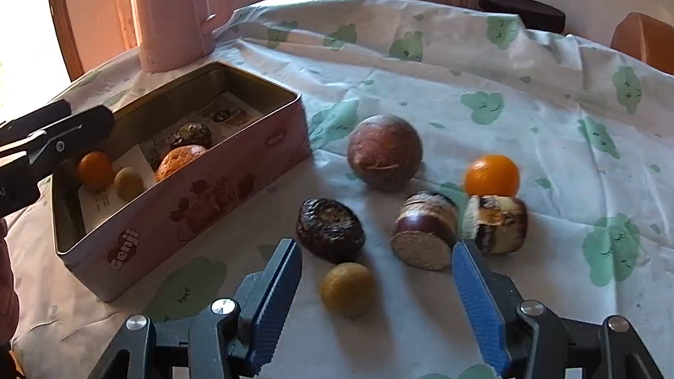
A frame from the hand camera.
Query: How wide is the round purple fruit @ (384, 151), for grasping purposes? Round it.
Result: approx. 5 centimeters
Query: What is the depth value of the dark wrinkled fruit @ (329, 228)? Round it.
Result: approx. 15 centimeters
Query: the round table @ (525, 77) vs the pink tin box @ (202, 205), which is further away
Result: the round table
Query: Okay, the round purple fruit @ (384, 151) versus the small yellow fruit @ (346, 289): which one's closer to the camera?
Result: the small yellow fruit
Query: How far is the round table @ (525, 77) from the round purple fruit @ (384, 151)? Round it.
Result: approx. 24 centimeters
